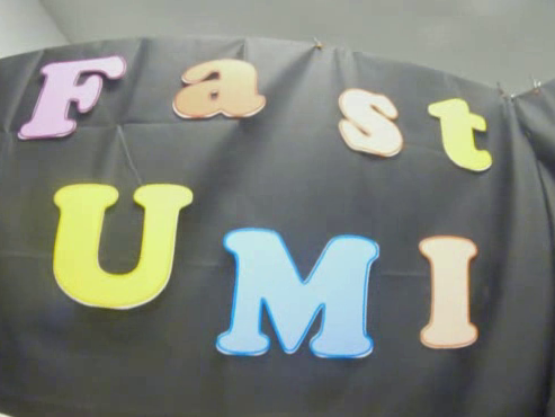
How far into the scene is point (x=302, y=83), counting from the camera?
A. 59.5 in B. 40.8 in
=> B
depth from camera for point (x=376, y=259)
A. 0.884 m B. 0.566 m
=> A
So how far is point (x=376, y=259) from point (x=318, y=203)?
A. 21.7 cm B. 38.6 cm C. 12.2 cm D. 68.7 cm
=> A
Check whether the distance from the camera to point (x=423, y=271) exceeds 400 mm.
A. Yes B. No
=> A
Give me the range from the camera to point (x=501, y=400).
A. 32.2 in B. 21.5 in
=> A
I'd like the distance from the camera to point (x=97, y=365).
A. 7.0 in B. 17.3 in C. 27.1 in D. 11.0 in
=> C
